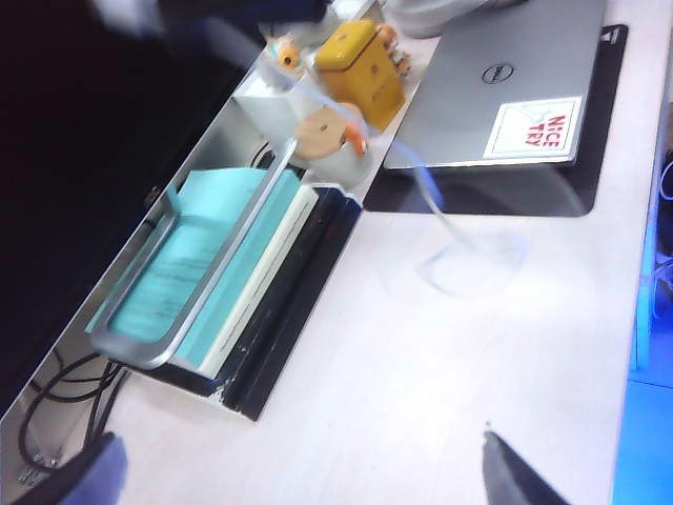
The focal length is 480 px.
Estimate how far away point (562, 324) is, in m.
0.417
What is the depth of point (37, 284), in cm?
40.7
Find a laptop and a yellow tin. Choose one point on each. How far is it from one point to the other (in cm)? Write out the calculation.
Laptop: at (501, 99), depth ~ 59.1 cm
Yellow tin: at (355, 68), depth ~ 63.2 cm
Gap in the image plane ~ 18.6 cm
Depth gap = 63.2 - 59.1 = 4.1 cm
Straight-line distance = sqrt(gap in the image plane**2 + depth gap**2) = sqrt(18.6**2 + 4.1**2) = 19.0 cm
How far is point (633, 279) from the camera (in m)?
0.413
